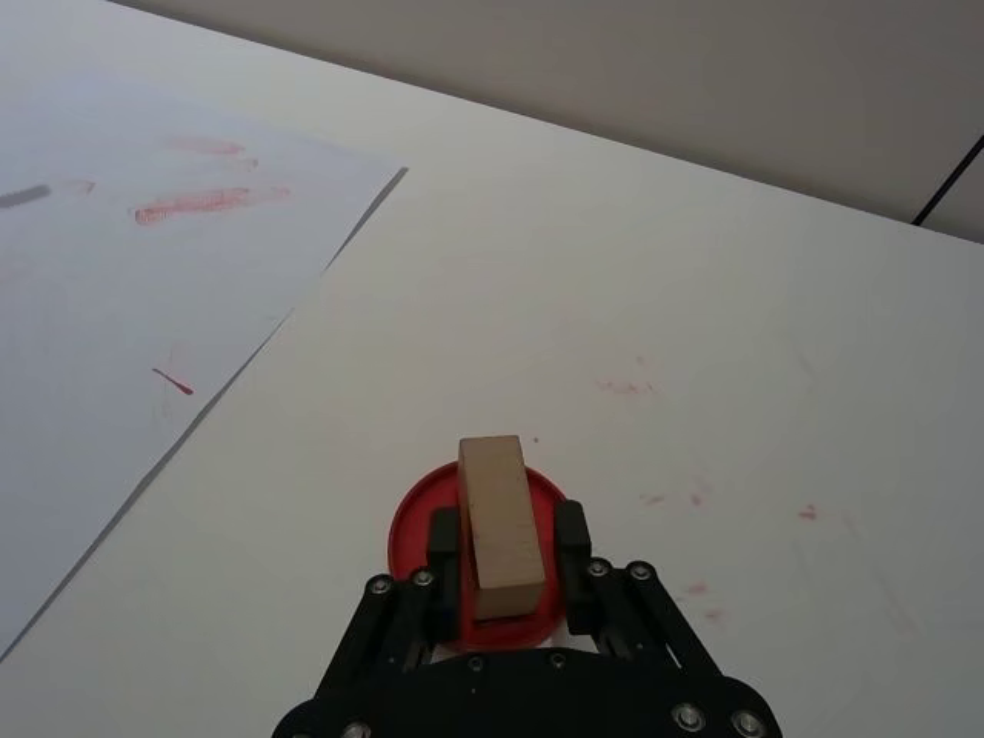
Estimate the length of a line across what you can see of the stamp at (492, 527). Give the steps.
Actual size ~ 1.7 cm
Opposite edges: (469, 530), (533, 522)
Size in pixels = sqrt((533 - 469)**2 + (530 - 522)**2) = 64 px
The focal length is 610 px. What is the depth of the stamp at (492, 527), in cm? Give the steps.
Depth = focal length * actual size / size in pixels = 610 * 1.7 / 64 = 16.2 cm
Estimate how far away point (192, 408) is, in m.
0.23
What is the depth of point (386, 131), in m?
0.35
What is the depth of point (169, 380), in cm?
23.2
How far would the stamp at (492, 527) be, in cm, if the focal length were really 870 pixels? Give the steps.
Depth = focal length * actual size / size in pixels = 870 * 1.7 / 64 = 23.1 cm
